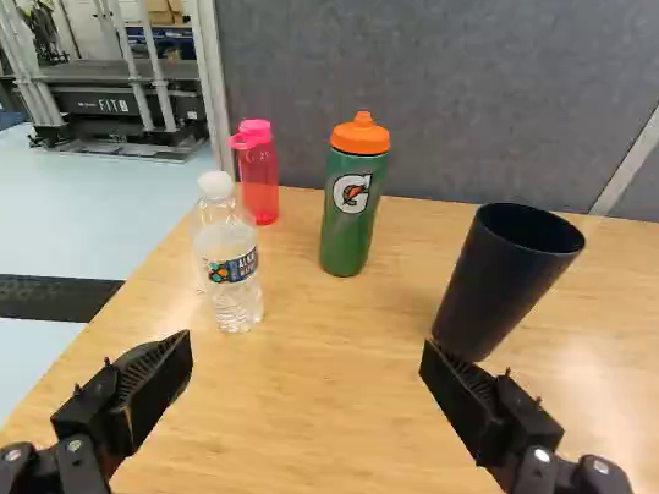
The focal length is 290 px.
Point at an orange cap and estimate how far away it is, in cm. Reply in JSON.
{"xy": [361, 133], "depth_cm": 32.3}
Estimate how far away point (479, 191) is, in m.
0.65
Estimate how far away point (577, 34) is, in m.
0.46
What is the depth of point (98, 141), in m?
2.79
